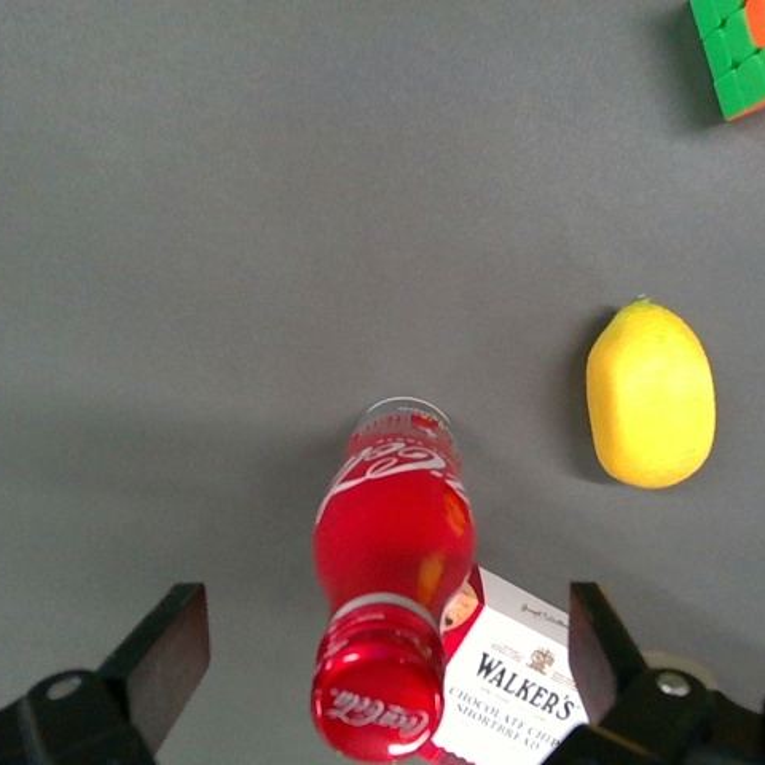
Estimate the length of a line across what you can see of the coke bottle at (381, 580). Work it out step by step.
Actual size ≈ 4.2 cm
Edges: (319, 580), (465, 581)
Apparent size = √((465 - 319)² + (581 - 580)²) = 146 px
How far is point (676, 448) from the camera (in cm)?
25.8
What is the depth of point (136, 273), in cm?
28.6
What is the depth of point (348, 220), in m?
0.284
